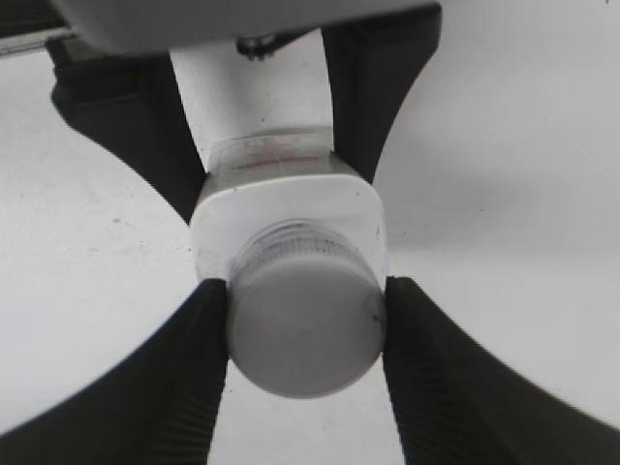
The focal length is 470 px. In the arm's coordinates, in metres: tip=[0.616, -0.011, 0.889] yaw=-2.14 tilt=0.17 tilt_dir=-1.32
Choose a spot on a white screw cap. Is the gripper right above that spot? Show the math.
White screw cap: at (302, 334)
Spot straight below the gripper: (307, 314)
Offset right in the picture: about -0.003 m
Offset up in the picture: about -0.001 m
Picture right, in the arm's axes = (cos(yaw), sin(yaw)) = (cos(-2.14), sin(-2.14)) = (-0.539, -0.842)
Picture up, in the arm's axes = (-sin(yaw), cos(yaw)) = (0.842, -0.539)
Move = offset right * picture right + offset up * picture up = -0.003 * (-0.539, -0.842) + (-0.001) * (0.842, -0.539) = (0.001, 0.003) m
Goal = tip + move = (0.616, -0.011) + (0.001, 0.003) = (0.617, -0.008) m
Length of the move = sqrt(0.001^2 + 0.003^2) = 0.003 m
Lined up (within 0.02 m)? 0.003 < 0.02, so yes
